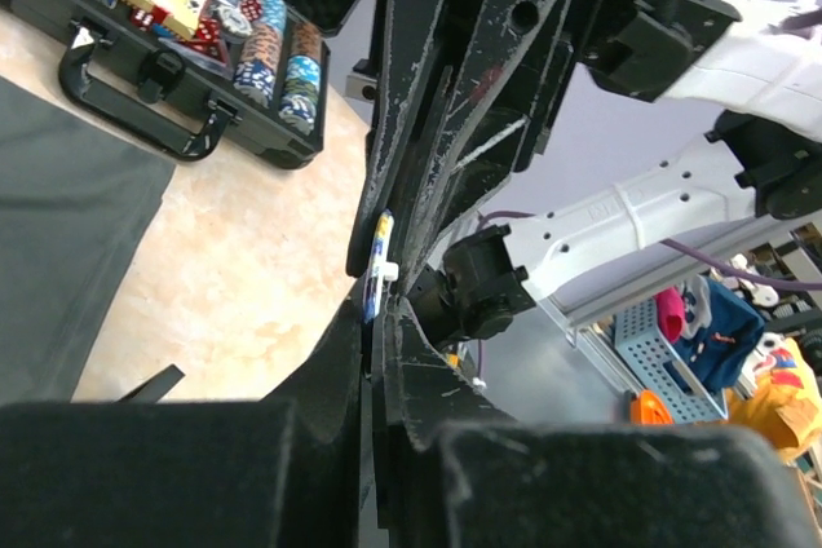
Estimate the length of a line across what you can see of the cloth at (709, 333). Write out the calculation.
True size ~ 14.6 cm
Endpoints: (690, 368), (733, 294)
Size in the image = sqrt((733 - 690)**2 + (368 - 294)**2) = 86 px
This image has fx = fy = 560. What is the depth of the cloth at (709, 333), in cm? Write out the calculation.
Depth = focal length * true size / size in the image = 560 * 14.6 / 86 = 95.1 cm
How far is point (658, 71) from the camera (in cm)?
26.9
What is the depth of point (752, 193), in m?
0.430
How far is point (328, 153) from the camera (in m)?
0.677
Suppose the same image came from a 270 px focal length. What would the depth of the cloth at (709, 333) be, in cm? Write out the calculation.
Depth = focal length * true size / size in the image = 270 * 14.6 / 86 = 45.8 cm
